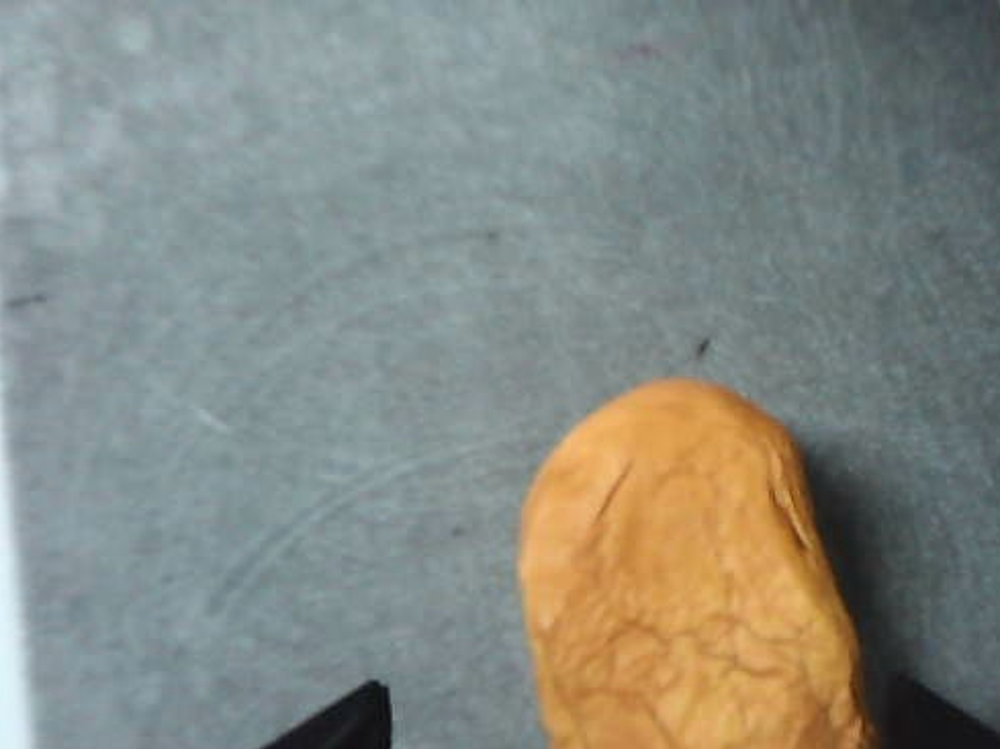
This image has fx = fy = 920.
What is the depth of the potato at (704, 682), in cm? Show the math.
Physical span ≈ 4.5 cm
Edge pixels: (538, 706), (860, 660)
Span in the image = √((860 - 538)² + (706 - 660)²) = 325 px
Depth = focal length · physical span / span in the image = 920 · 4.5 / 325 = 12.7 cm
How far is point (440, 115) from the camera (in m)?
0.20
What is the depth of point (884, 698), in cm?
16.7
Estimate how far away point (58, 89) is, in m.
0.21
